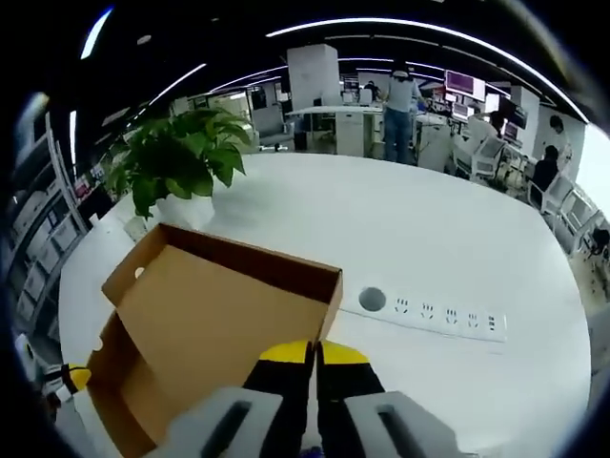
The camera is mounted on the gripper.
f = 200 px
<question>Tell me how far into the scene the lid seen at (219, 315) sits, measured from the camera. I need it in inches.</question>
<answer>~6.9 in</answer>
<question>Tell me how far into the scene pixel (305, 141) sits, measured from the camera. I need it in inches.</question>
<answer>~134.0 in</answer>
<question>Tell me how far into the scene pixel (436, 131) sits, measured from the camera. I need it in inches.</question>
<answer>~76.7 in</answer>
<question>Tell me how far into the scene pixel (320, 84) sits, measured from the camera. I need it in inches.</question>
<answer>~144.1 in</answer>
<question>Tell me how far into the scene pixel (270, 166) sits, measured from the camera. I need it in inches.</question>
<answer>~28.3 in</answer>
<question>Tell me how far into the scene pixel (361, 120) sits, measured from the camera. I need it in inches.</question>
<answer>~93.0 in</answer>
